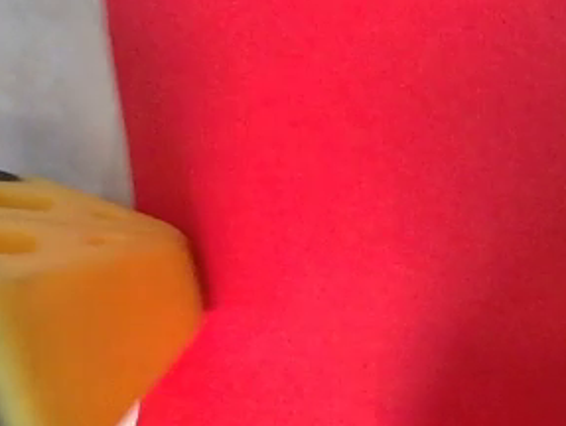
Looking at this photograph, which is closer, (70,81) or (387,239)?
(387,239)

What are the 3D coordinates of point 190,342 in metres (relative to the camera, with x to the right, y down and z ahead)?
(-0.014, 0.020, 0.124)

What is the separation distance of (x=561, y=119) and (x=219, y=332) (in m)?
0.07

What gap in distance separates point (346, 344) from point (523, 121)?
0.136 feet

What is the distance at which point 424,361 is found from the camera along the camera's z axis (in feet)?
0.33

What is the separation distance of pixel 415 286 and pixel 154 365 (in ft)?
0.14

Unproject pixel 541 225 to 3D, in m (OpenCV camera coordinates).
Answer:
(0.029, 0.001, 0.084)

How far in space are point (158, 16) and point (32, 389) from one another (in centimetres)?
5.9

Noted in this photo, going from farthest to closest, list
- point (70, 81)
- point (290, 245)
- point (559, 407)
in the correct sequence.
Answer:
point (70, 81) > point (290, 245) > point (559, 407)

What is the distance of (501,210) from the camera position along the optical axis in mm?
87

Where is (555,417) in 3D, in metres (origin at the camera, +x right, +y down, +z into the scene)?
(0.031, 0.023, 0.088)

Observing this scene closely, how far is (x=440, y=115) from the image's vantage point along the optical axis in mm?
91

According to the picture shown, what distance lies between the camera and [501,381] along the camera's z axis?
9.2cm

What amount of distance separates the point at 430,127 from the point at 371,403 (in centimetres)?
4.0

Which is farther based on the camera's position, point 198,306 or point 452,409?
point 198,306

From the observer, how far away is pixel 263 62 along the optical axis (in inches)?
4.28

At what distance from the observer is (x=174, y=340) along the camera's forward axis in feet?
0.40

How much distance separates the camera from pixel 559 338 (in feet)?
0.28

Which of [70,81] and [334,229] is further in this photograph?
[70,81]

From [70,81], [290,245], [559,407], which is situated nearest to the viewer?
[559,407]

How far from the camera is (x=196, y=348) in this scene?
13.3 cm

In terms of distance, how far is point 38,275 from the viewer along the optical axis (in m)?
0.10

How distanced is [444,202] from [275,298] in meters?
0.04
